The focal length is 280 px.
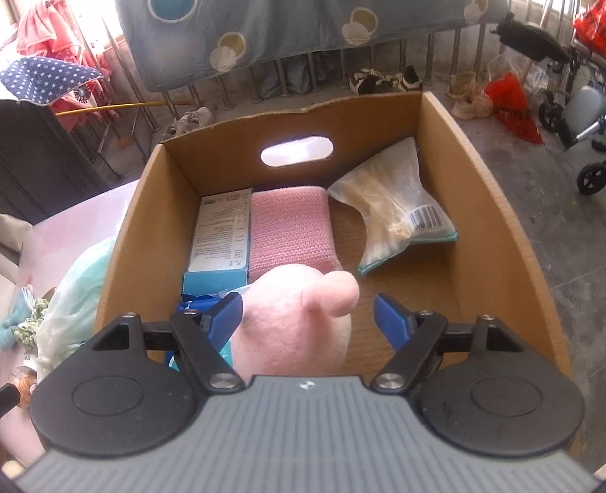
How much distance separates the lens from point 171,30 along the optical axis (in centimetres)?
76.6

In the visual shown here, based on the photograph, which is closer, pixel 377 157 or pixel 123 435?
pixel 123 435

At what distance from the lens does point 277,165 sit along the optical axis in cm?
31.7

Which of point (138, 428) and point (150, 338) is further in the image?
point (150, 338)

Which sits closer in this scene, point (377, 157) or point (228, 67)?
point (377, 157)

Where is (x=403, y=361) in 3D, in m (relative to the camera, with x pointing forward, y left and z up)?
(0.066, -0.025, -0.033)

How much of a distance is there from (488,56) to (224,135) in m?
1.333

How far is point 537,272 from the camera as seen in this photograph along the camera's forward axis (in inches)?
5.27

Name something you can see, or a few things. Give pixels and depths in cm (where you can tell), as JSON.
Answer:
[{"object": "cardboard box", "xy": [488, 212]}, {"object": "pink plush toy", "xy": [299, 322], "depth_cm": 12.2}]

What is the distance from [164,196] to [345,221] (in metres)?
0.197

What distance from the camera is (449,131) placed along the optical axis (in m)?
0.218

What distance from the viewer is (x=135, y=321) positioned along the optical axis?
0.254 ft

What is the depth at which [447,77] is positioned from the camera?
3.474ft

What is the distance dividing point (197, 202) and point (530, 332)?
36.1 cm

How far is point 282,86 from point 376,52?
0.438 m

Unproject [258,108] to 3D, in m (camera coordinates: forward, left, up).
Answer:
(1.187, 0.222, 0.578)

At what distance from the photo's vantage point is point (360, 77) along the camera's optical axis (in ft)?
3.473

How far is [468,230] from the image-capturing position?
0.698 ft
